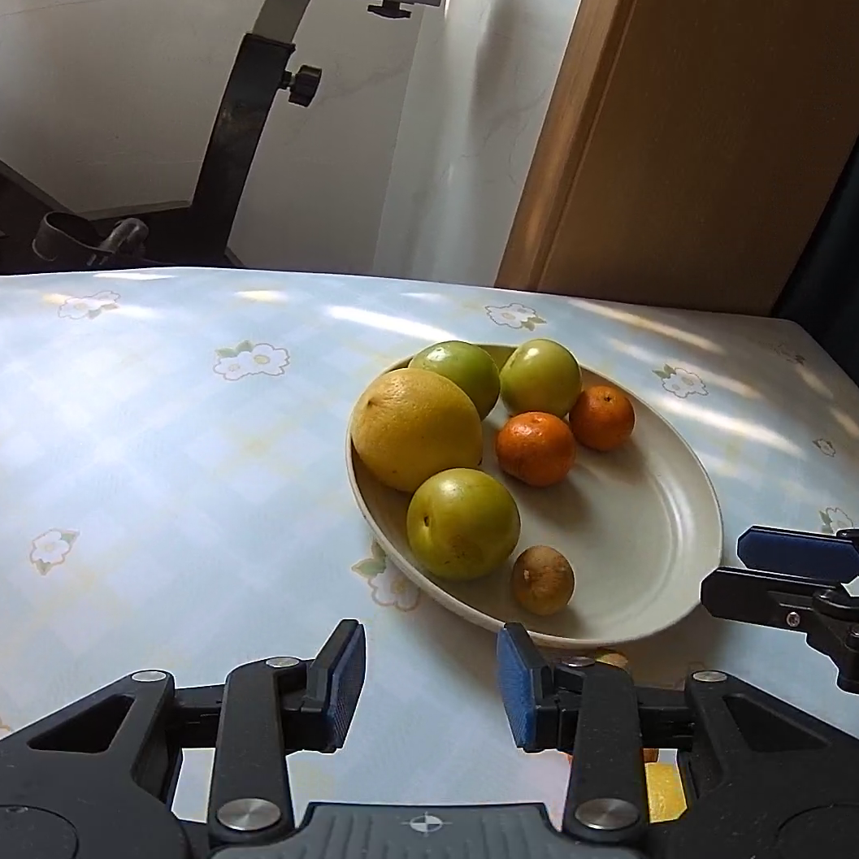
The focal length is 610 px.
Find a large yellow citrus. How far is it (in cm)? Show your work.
Position in the image: (414, 427)
Edges: (355, 449), (473, 404)
Size in the image = sqrt((473 - 355)**2 + (449 - 404)**2) = 126 px
True size ~ 5.6 cm
Depth = focal length * true size / size in the image = 610 * 5.6 / 126 = 27.1 cm
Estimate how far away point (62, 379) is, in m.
0.304
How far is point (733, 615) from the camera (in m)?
0.197
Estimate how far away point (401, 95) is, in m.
0.857
